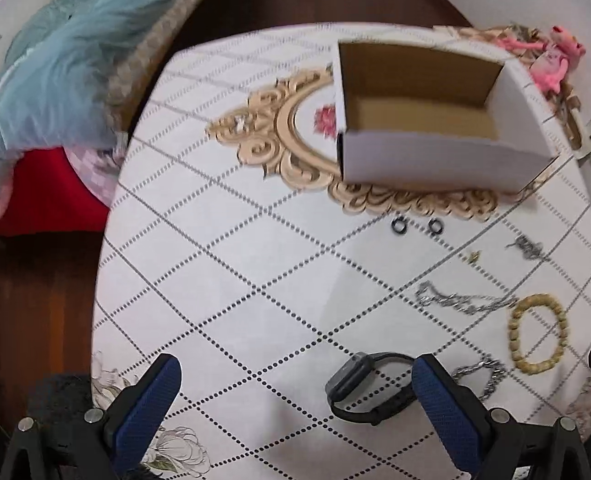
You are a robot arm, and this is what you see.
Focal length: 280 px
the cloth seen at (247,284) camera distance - 22.2 cm
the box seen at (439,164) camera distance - 19.1 cm
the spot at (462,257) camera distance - 20.2 cm
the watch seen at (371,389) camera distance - 18.1 cm
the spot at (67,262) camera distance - 82.1 cm
